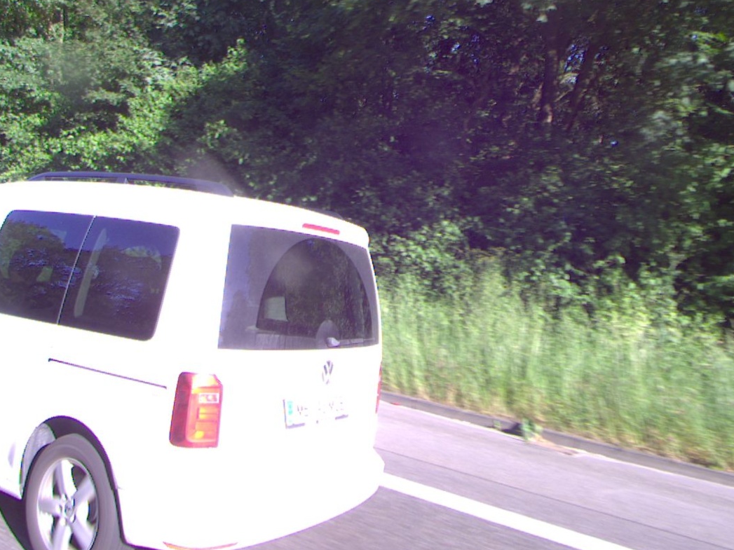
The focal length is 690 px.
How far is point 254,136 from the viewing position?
15195 millimetres

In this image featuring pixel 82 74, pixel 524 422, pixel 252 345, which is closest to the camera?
pixel 252 345

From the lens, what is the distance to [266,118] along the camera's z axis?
15.2 metres

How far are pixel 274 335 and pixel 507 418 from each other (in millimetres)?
5843

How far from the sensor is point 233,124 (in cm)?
1548

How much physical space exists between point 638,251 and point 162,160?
35.0 ft

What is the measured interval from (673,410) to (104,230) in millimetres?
6346

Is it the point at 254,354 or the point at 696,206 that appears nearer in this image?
the point at 254,354

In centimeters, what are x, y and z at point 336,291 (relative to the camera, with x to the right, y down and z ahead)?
(-11, 6, 258)

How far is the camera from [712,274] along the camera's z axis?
10.9m

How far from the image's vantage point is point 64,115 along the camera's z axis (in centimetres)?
1966

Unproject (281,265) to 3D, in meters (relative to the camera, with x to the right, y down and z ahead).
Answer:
(-0.33, -0.04, 2.68)

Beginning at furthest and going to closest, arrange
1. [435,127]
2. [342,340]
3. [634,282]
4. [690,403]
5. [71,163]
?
1. [71,163]
2. [435,127]
3. [634,282]
4. [690,403]
5. [342,340]

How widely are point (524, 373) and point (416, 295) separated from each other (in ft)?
19.7

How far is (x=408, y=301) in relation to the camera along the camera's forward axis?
8.98ft

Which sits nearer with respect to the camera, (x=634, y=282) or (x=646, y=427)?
(x=646, y=427)

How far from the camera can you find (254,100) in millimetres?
15283

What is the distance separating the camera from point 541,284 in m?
11.9

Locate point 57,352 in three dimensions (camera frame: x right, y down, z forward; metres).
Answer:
(-1.42, 0.34, 3.19)

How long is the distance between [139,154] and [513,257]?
374 inches

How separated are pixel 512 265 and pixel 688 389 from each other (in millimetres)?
4689

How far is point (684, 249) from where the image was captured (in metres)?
11.1

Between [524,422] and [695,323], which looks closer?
[524,422]
